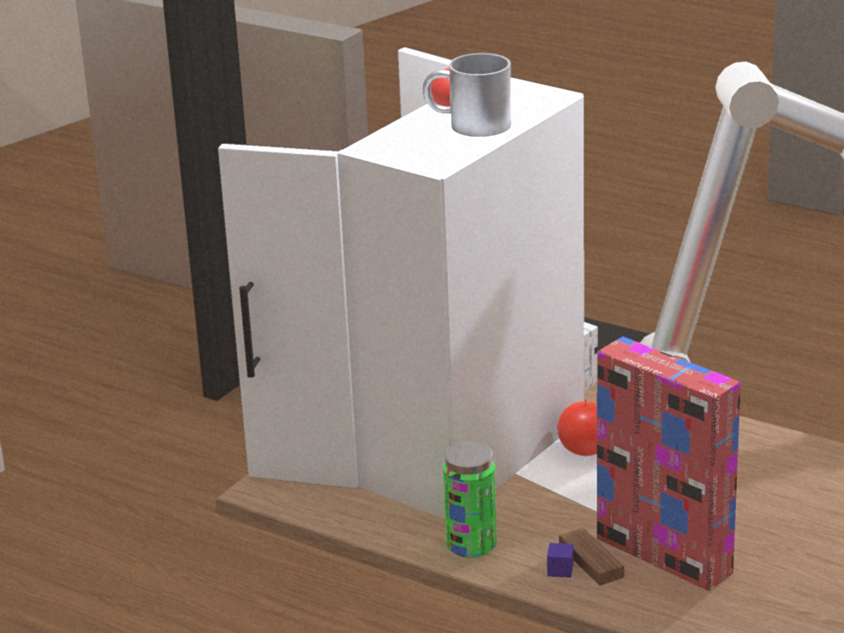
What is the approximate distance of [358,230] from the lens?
2635 mm

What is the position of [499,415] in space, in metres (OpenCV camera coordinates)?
(0.107, 0.136, 2.776)

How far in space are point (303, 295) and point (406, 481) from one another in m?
0.30

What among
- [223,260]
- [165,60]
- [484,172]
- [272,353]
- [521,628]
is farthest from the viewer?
[165,60]

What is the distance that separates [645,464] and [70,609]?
1.95 metres

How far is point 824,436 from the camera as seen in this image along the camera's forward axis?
4.68 metres

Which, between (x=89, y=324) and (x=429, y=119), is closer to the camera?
(x=429, y=119)

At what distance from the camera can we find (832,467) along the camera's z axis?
283.6cm

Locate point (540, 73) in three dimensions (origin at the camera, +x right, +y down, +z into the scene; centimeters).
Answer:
(39.7, -81.4, 679.9)

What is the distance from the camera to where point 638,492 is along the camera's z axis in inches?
102.85

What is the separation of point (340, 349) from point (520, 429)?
0.29 meters

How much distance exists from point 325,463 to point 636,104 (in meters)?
3.90

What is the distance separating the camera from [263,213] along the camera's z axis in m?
2.66

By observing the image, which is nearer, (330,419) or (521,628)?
(330,419)

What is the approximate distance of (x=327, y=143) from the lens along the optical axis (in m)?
4.99

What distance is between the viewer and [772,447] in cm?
289.1

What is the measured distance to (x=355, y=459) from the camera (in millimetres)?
2812
